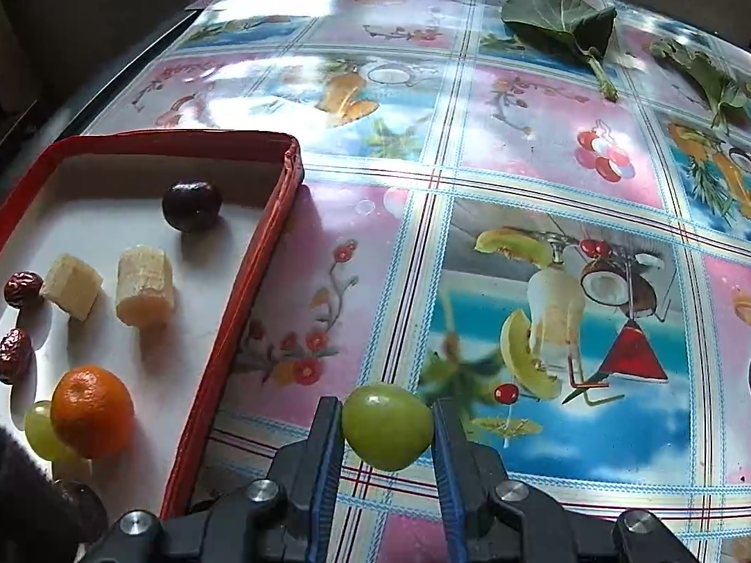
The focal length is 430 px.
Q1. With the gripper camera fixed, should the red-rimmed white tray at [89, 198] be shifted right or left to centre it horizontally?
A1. Right.

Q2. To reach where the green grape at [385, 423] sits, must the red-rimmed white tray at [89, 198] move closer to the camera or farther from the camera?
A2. Closer.

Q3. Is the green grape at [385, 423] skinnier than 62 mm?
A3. Yes.

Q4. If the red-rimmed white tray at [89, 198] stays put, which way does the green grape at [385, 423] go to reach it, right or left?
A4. Left.

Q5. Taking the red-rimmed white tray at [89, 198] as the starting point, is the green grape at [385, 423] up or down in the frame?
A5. Down.

